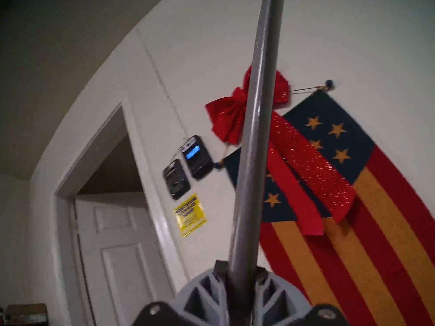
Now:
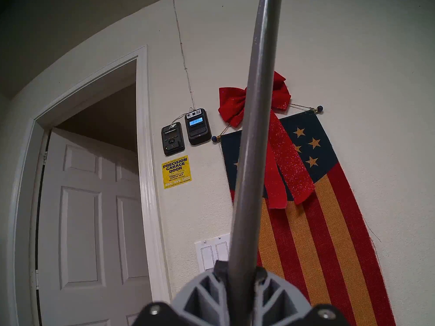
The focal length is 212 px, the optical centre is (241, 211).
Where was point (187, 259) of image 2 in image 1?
out of view
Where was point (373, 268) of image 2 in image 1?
moved
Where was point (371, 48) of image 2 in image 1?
out of view
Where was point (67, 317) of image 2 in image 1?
out of view
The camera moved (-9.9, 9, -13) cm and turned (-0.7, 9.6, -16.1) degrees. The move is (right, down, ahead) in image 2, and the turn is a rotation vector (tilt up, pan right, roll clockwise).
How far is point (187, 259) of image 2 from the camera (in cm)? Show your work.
Same point in image 1: out of view, so can't triangulate
Depth by eye ≈ 18.2 cm
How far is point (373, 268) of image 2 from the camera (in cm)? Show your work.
Same point in image 1: it moved, so can't triangulate
Depth by eye ≈ 14.6 cm
